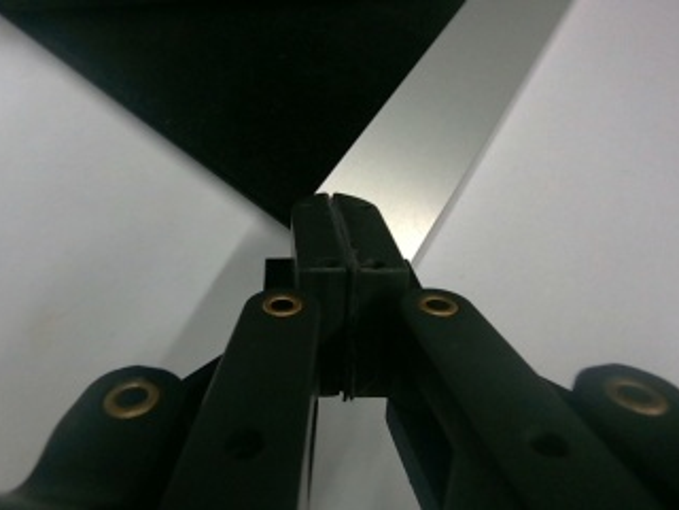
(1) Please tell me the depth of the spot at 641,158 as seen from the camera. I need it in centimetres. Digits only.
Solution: 15.9
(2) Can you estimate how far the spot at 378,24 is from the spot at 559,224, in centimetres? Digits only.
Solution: 8.1
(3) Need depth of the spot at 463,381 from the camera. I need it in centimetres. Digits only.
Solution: 6.2
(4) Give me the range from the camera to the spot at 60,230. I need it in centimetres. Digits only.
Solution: 9.6
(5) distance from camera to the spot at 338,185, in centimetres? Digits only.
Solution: 11.1
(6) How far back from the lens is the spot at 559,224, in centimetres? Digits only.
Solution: 13.9
